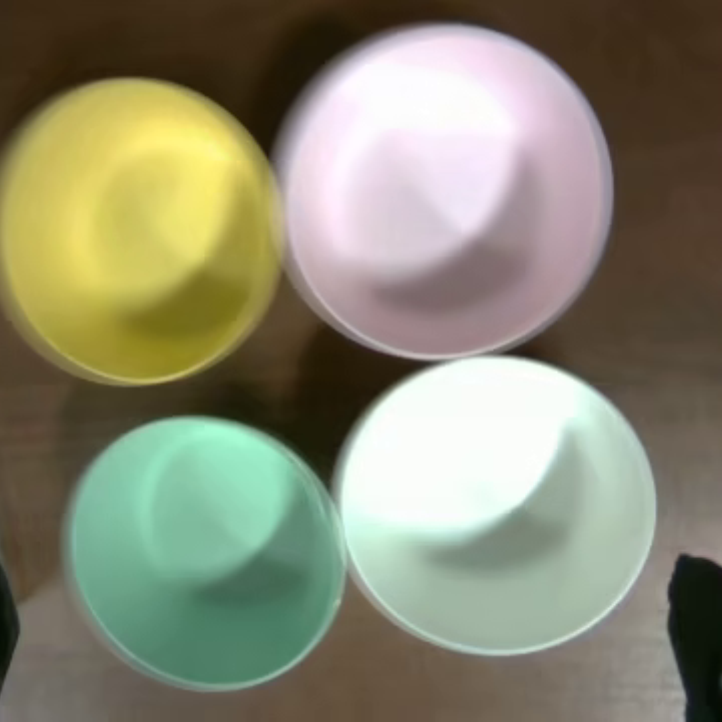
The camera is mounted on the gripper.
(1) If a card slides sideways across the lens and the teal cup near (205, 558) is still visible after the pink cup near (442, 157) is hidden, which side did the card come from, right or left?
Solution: Right.
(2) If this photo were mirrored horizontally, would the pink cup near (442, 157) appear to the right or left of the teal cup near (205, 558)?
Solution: Left.
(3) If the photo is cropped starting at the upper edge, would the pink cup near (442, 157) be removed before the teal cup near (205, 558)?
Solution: Yes.
